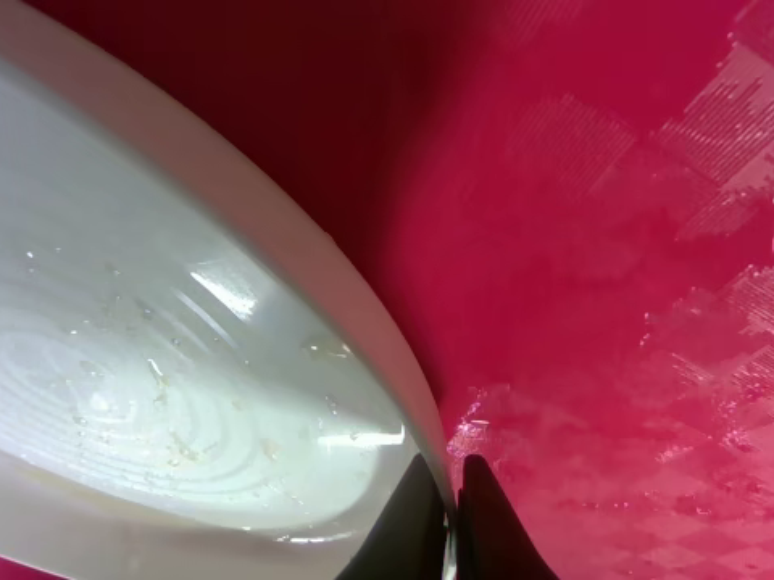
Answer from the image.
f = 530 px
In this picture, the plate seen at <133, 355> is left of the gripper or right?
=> left
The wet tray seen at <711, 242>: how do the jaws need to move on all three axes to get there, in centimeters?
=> right by 3.6, then up by 4.7, then back by 0.5
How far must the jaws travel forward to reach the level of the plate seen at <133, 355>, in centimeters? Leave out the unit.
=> 1.6
